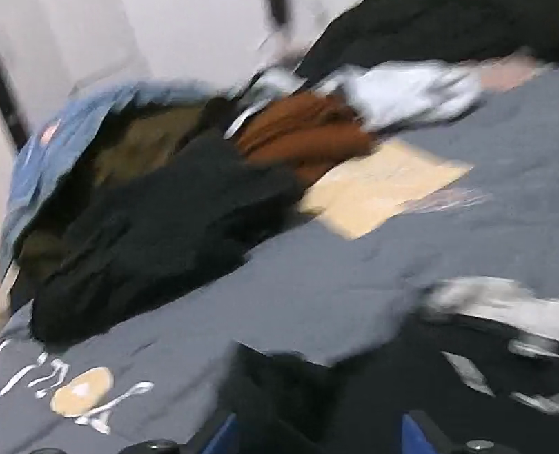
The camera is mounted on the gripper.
Input: Could you check which is nearer to the camera, point x=25, y=44 or point x=250, y=123?
Output: Point x=250, y=123.
Input: What distance is point x=381, y=195 from the camera at (inches)? Round it.
Output: About 23 in.
Input: Estimate the distance from the camera to point x=144, y=401. Report lengths in inches. Round it.
Output: About 15 in.
Input: Which is closer to where the photo was taken from, point x=495, y=9 or point x=222, y=435?
Output: Point x=222, y=435.
Input: Please verify whether the lens is less than 10 in from point x=212, y=214. Reply YES or NO.
Output: NO.
